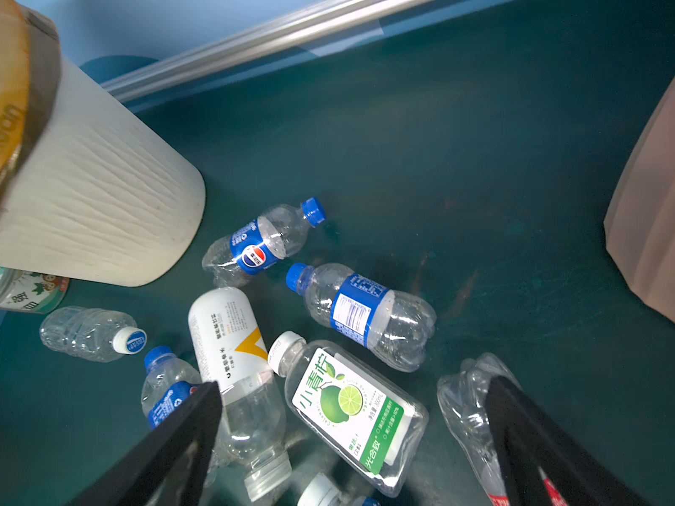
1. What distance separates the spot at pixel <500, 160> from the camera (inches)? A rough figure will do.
That's 13 in.
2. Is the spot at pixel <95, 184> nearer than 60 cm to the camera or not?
Yes
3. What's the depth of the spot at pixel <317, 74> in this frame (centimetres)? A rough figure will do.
The depth is 48 cm.
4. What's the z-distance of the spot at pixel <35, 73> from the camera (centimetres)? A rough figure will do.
About 26 cm.
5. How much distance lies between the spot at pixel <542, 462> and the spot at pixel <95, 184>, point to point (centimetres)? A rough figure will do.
~42 cm
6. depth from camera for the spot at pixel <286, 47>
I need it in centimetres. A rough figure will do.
Estimated at 45 cm.
